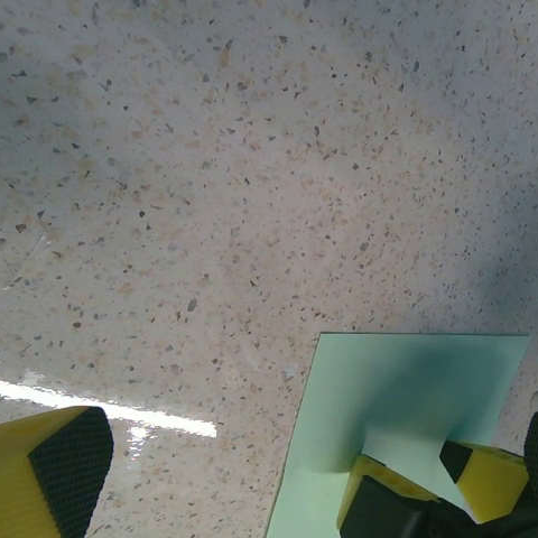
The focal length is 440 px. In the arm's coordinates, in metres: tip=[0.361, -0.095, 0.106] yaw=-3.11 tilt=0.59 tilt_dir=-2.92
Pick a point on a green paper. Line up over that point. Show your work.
Green paper: pixel (387, 397)
Going straight down, the gripper lands at: (183, 282)
Error right in the picture ≈ 0.110 m
Error up in the picture ≈ -0.099 m
Picture right, in the arm's axes = (cos(yaw), sin(yaw)) = (cos(-3.11), sin(-3.11)) = (-1.000, -0.032)
Picture up, in the arm's axes = (-sin(yaw), cos(yaw)) = (0.032, -1.000)
Move = error right × picture right + error up × picture up = 0.110 × (-1.000, -0.032) + (-0.099) × (0.032, -1.000) = (-0.113, 0.095) m
Target = tip + move = (0.361, -0.095) + (-0.113, 0.095) = (0.248, 0.000) m
Distance to move = √((-0.113)² + 0.095²) = 0.148 m
Lined up already (within 0.02 m)? 0.148 ≥ 0.02, so no
